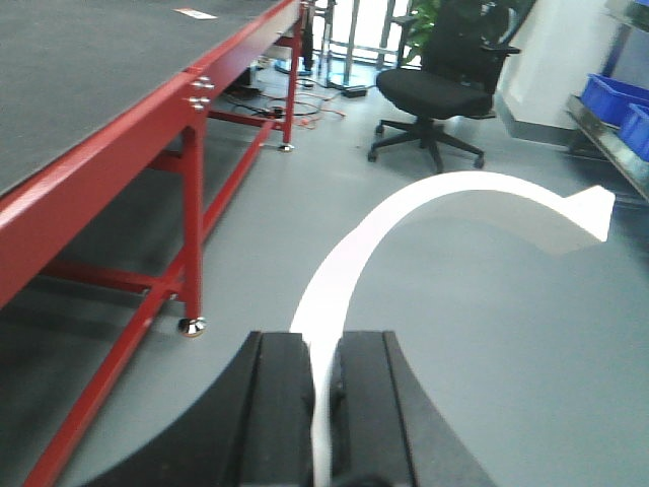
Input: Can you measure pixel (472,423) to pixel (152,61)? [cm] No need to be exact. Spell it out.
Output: One hundred nineteen centimetres.
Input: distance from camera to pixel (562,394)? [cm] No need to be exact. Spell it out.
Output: One hundred forty-six centimetres.
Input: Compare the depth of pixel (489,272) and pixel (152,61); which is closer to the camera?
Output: Pixel (152,61).
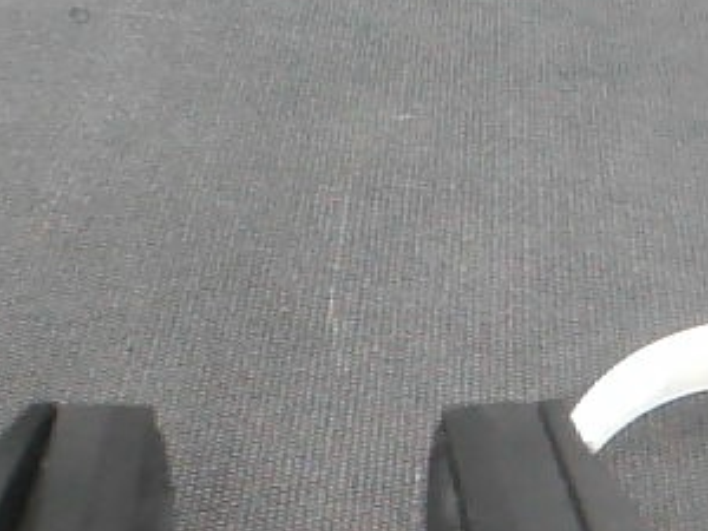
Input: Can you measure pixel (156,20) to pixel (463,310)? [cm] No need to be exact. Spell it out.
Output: Seventeen centimetres.
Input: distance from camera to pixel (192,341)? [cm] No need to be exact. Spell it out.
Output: Thirty-four centimetres.
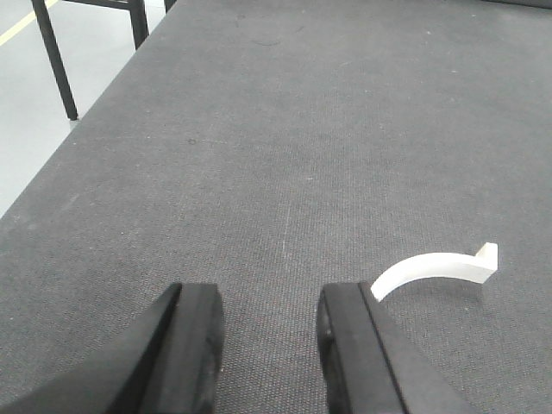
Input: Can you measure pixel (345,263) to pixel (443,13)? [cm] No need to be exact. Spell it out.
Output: Fifty-seven centimetres.
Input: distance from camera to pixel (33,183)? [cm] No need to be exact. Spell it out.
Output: Thirty-nine centimetres.
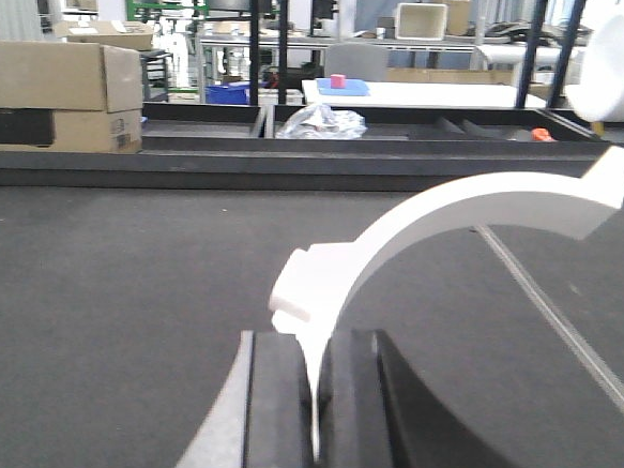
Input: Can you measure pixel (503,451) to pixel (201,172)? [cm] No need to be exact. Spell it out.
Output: Eighty-one centimetres.
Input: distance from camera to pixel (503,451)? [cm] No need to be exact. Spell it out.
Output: Fifty-three centimetres.
